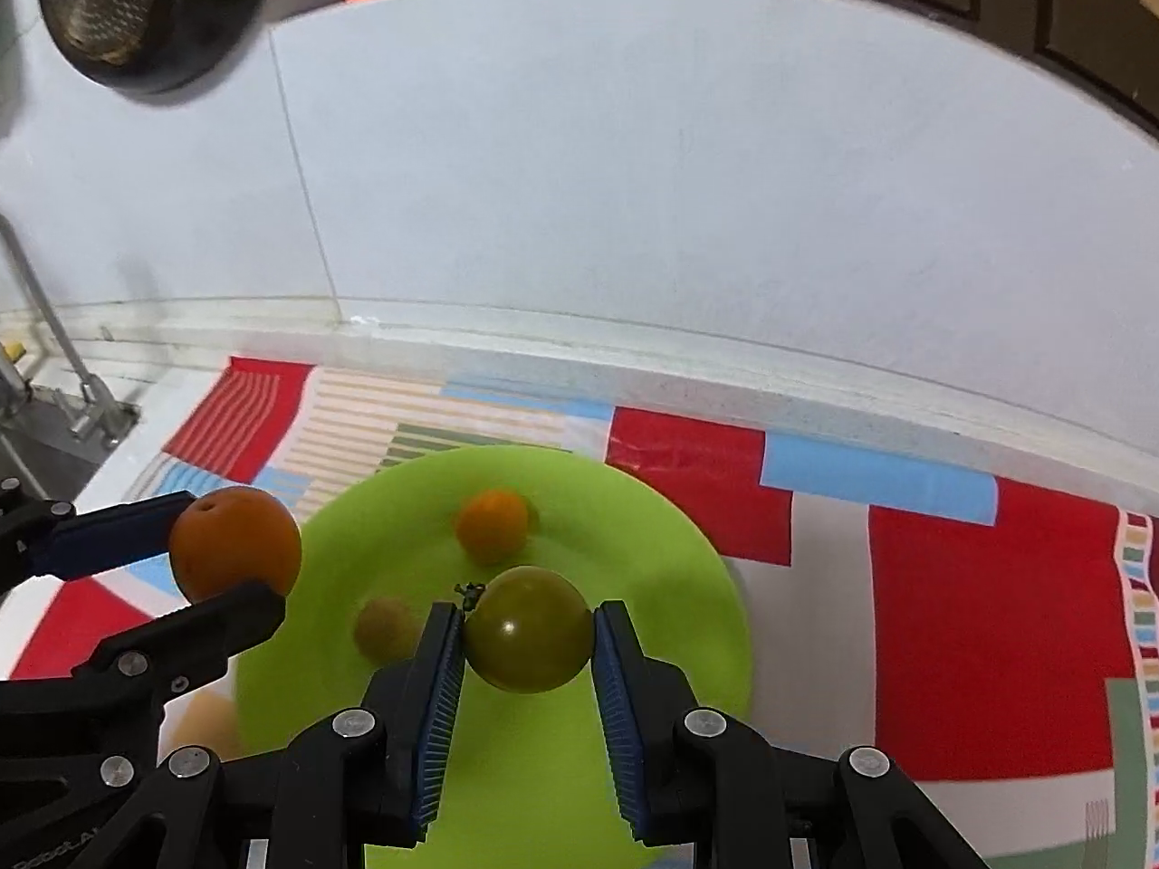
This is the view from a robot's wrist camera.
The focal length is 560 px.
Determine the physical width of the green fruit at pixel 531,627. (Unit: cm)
about 2.6 cm
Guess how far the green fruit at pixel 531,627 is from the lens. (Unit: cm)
about 10.9 cm
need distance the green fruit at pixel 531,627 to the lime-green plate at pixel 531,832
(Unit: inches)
about 4.6 in
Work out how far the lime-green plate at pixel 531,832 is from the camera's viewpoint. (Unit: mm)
about 171 mm
